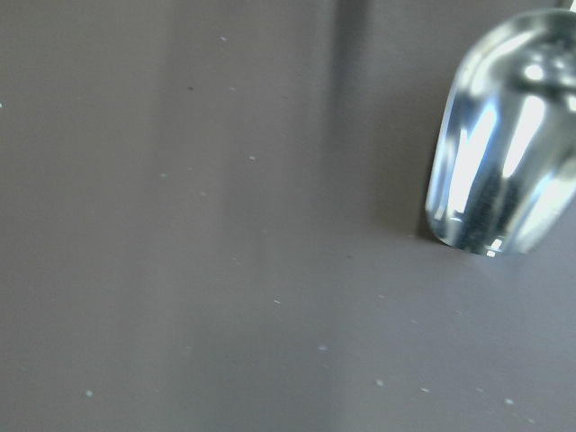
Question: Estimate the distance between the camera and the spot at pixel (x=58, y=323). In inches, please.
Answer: 11.6

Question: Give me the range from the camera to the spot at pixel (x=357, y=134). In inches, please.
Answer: 11.3

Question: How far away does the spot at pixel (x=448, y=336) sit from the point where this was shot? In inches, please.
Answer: 10.6

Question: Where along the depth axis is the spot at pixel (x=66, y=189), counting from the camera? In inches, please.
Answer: 12.0

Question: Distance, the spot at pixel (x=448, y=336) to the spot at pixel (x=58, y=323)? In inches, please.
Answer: 10.6

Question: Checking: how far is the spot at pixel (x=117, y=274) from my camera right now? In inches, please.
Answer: 11.6

